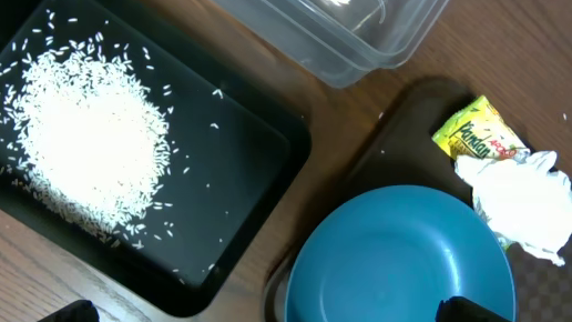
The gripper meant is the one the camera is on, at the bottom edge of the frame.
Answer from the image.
Input: Measure the gap from the fingertips to the brown tray @ 568,295. (Unit: cm)
Output: 42.2 centimetres
Input: Tell me whether the black tray @ 245,158 is left or right of the end effector.
Output: left
Input: The blue plate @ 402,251 — left of the gripper or not?
Output: no
Input: Forward gap along the approach axis between gripper tips and the black tray @ 245,158, in cm?
Output: 23.4 centimetres
